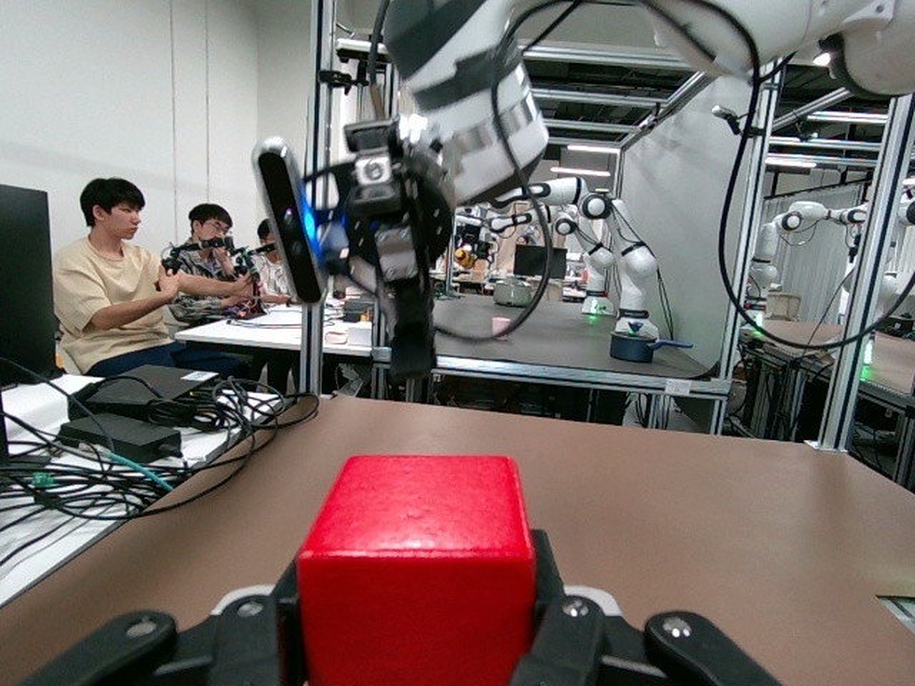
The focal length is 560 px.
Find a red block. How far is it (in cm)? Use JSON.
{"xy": [418, 592], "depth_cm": 12.5}
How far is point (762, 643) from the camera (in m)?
0.567
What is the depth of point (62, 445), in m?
0.959
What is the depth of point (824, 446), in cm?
123.1
